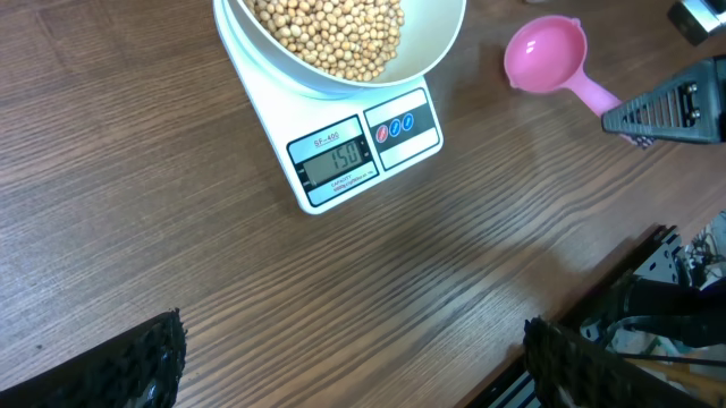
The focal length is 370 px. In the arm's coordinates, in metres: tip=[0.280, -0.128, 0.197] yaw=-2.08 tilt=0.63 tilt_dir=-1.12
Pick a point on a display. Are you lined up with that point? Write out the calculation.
Display: pixel (338, 160)
Where the gripper would land, going straight down: (259, 258)
Offset right in the image ~ 0.059 m
Offset up in the image ~ 0.079 m
Image right, in the arm's axes = (cos(yaw), sin(yaw)) = (cos(-2.08), sin(-2.08)) = (-0.487, -0.873)
Image up, in the arm's axes = (-sin(yaw), cos(yaw)) = (0.873, -0.487)
Move = offset right * image right + offset up * image up = 0.059 * (-0.487, -0.873) + 0.079 * (0.873, -0.487) = (0.040, -0.090) m
New position = tip + move = (0.280, -0.128) + (0.040, -0.090) = (0.320, -0.218) m
Distance to move = sqrt(0.040**2 + (-0.090)**2) = 0.098 m
Lined up (within 0.02 m)? 0.098 >= 0.02, so no
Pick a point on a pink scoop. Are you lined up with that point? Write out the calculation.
Pink scoop: pixel (546, 56)
Where the gripper would land, going straight down: (259, 258)
Offset right in the image ~ 0.269 m
Offset up in the image ~ 0.199 m
Image right, in the arm's axes = (cos(yaw), sin(yaw)) = (cos(-2.08), sin(-2.08)) = (-0.487, -0.873)
Image up, in the arm's axes = (-sin(yaw), cos(yaw)) = (0.873, -0.487)
Move = offset right * image right + offset up * image up = 0.269 * (-0.487, -0.873) + 0.199 * (0.873, -0.487) = (0.043, -0.332) m
New position = tip + move = (0.280, -0.128) + (0.043, -0.332) = (0.323, -0.460) m
Distance to move = sqrt(0.043**2 + (-0.332)**2) = 0.335 m
Lined up (within 0.02 m)? 0.335 >= 0.02, so no
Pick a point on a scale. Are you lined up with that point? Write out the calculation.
Scale: pixel (348, 137)
Where the gripper would land, going straight down: (259, 258)
Offset right in the image ~ 0.067 m
Offset up in the image ~ 0.098 m
Image right, in the arm's axes = (cos(yaw), sin(yaw)) = (cos(-2.08), sin(-2.08)) = (-0.487, -0.873)
Image up, in the arm's axes = (-sin(yaw), cos(yaw)) = (0.873, -0.487)
Move = offset right * image right + offset up * image up = 0.067 * (-0.487, -0.873) + 0.098 * (0.873, -0.487) = (0.053, -0.106) m
New position = tip + move = (0.280, -0.128) + (0.053, -0.106) = (0.333, -0.234) m
Distance to move = sqrt(0.053**2 + (-0.106)**2) = 0.119 m
Lined up (within 0.02 m)? 0.119 >= 0.02, so no
